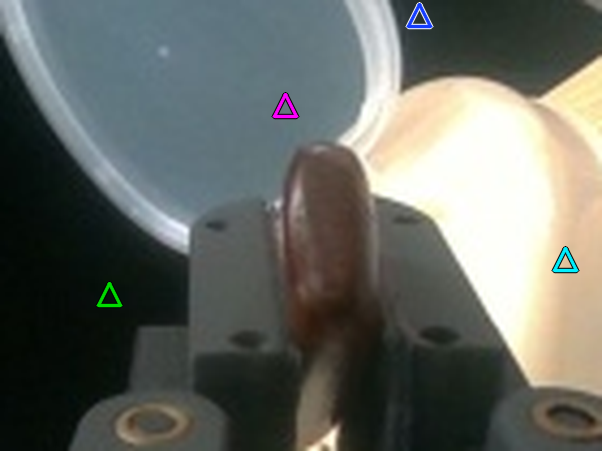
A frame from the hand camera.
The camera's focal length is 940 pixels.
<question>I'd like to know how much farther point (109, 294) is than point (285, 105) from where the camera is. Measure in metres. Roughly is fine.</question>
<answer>1.06m.</answer>
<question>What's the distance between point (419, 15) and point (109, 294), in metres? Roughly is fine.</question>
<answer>0.68m.</answer>
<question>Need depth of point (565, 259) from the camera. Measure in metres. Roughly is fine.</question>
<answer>0.17m.</answer>
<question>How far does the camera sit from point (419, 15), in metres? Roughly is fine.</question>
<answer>1.55m.</answer>
